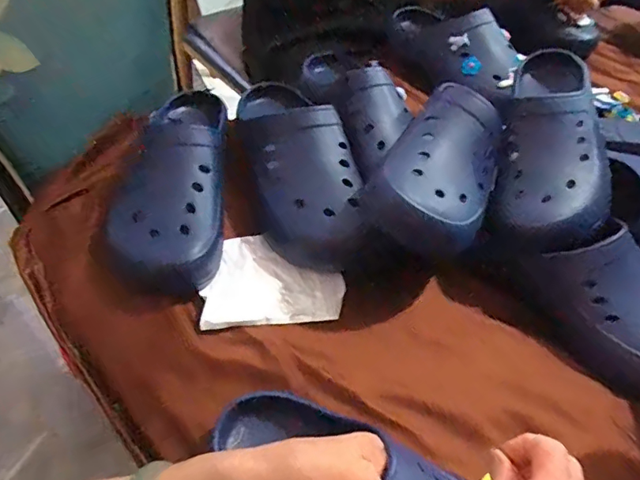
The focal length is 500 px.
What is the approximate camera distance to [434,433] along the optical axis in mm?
434

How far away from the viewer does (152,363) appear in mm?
455

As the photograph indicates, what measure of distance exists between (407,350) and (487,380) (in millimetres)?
78

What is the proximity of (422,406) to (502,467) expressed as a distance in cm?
11.4

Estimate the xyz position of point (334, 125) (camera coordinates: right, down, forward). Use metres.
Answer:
(0.016, -0.126, 0.548)

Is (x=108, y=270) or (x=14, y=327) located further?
(x=14, y=327)

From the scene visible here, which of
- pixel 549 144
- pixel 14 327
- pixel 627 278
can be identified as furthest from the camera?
pixel 14 327

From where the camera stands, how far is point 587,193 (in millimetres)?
475

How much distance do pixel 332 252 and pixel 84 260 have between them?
0.242m

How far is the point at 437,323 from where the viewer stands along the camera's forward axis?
496 millimetres

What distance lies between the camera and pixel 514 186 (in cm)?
48.1

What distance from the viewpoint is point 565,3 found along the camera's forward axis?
82.8 centimetres

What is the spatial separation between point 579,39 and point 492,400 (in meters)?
0.680

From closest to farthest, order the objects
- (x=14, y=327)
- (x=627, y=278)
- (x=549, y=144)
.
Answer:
(x=627, y=278) < (x=549, y=144) < (x=14, y=327)

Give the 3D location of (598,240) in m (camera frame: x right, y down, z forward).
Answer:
(0.258, 0.001, 0.458)

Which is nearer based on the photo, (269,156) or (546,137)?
(546,137)

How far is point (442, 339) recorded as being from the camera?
1.600 ft

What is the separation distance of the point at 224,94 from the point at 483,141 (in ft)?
4.254

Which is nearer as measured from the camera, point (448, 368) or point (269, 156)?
point (448, 368)

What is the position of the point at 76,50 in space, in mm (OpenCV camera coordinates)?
(-383, -298, 786)

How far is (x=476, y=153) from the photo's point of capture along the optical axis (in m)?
0.492

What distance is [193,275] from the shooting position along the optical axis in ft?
1.567
